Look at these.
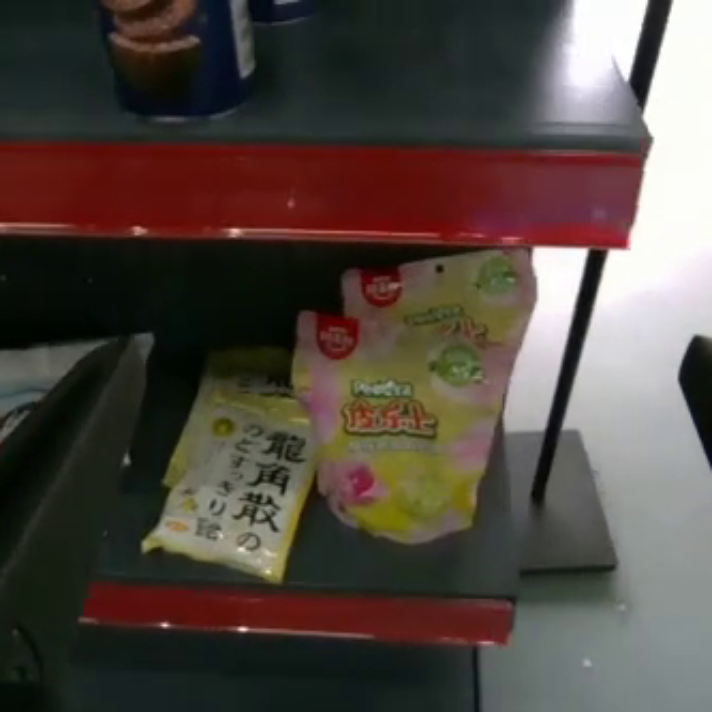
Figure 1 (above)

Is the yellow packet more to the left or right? left
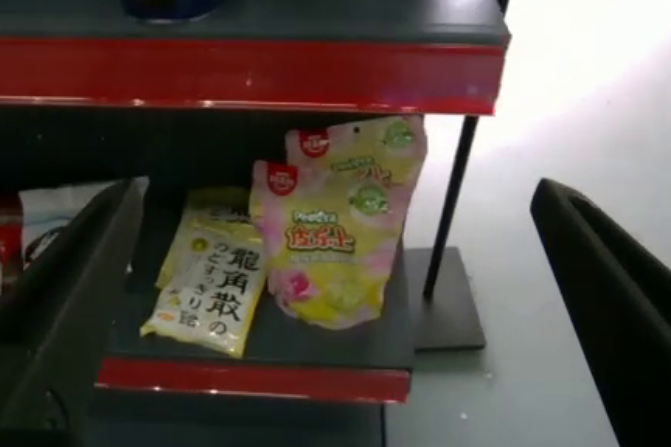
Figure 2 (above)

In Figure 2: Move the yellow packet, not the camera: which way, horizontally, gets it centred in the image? right
